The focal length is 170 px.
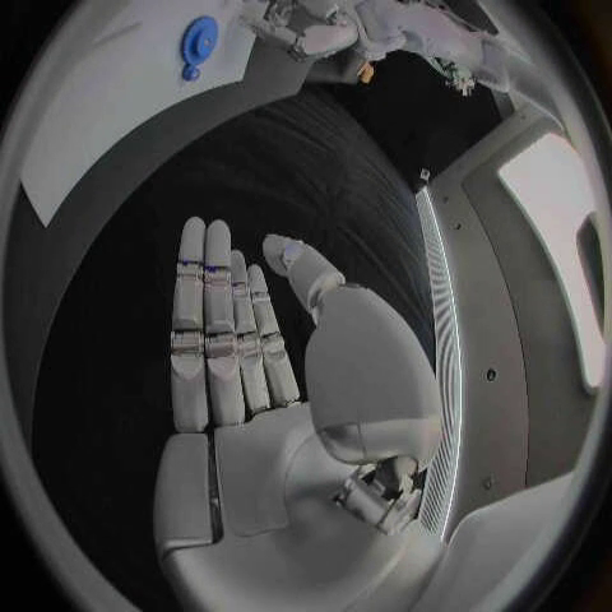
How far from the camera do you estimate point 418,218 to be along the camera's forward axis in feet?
6.646

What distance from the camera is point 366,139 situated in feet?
4.961

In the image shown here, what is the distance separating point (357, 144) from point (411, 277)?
112.7cm

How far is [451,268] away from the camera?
1.767m

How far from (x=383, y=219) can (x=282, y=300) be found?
1.104 metres

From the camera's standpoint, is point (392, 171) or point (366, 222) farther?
point (392, 171)

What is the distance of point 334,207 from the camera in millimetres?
918

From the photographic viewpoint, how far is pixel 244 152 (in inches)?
25.42

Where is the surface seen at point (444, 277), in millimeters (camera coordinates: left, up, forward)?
(-1906, 298, 1805)

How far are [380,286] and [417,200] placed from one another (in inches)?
86.51

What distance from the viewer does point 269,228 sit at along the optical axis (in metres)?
0.663

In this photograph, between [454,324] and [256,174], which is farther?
[454,324]

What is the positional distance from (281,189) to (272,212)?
0.413ft

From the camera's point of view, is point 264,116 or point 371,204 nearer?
point 264,116

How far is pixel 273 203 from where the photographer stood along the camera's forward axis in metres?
0.692

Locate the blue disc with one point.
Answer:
(199,37)

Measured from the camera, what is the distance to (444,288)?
173.9cm

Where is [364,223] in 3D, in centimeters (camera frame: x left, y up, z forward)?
(-42.8, 43.9, 106.5)
